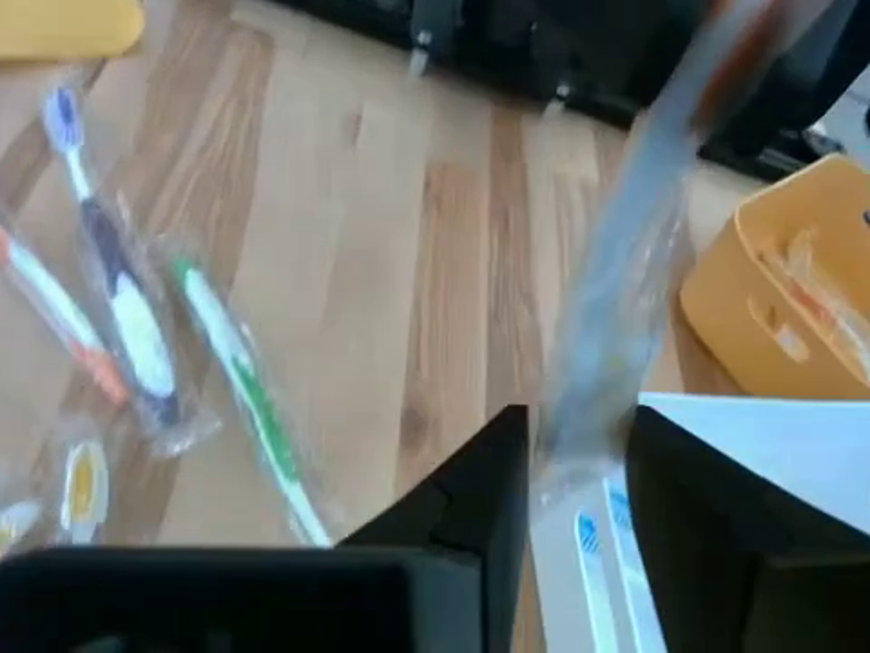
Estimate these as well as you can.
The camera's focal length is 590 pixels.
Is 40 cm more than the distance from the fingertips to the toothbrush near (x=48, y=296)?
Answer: yes
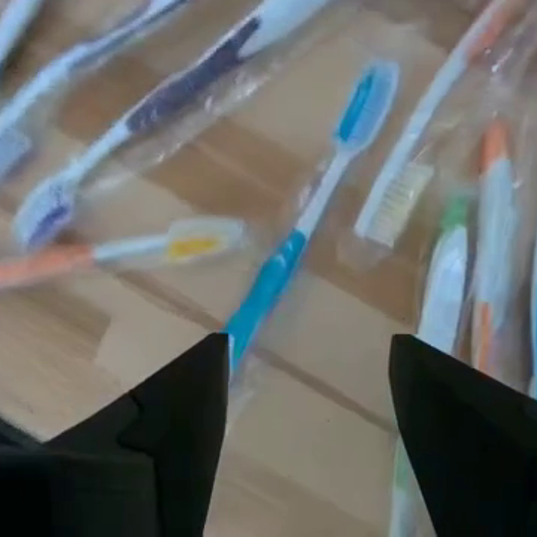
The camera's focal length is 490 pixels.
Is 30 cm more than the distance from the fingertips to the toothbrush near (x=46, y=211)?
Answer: yes
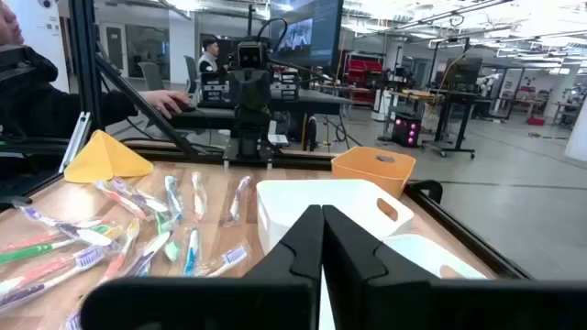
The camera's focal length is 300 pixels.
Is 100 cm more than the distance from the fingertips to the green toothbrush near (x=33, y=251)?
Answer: yes
